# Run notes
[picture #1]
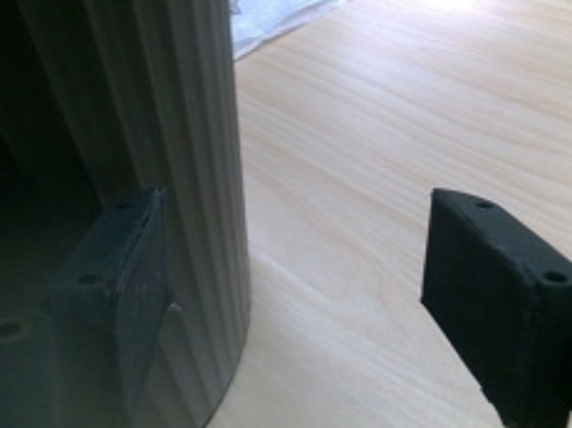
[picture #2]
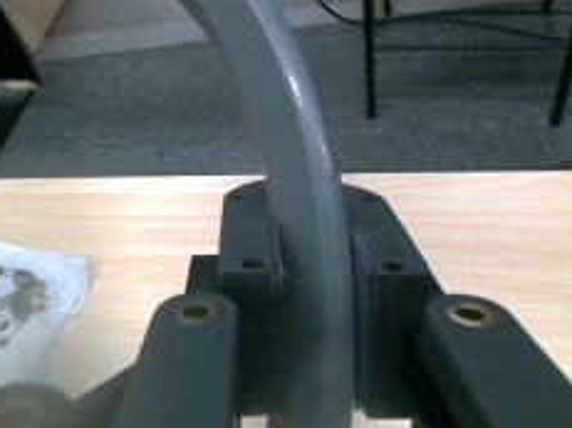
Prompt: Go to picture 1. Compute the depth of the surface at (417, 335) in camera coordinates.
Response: 0.232 m

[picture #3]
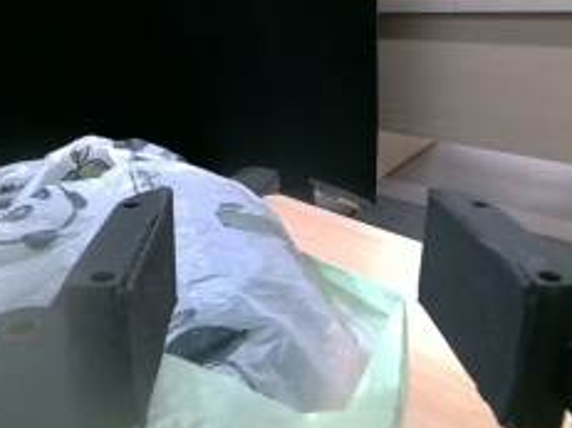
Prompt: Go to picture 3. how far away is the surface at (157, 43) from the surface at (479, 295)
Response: 1.624 m

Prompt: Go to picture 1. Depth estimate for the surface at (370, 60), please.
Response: 0.355 m

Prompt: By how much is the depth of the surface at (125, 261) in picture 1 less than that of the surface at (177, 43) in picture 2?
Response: 1.617 m

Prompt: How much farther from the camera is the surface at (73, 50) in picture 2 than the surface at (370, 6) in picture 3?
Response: 0.378 m

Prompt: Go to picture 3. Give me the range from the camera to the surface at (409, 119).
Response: 1.848 m

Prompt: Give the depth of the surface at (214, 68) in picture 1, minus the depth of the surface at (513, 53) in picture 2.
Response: -1.283 m

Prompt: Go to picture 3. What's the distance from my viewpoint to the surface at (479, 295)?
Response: 0.087 m

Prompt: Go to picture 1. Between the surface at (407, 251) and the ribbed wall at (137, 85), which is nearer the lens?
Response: the ribbed wall at (137, 85)

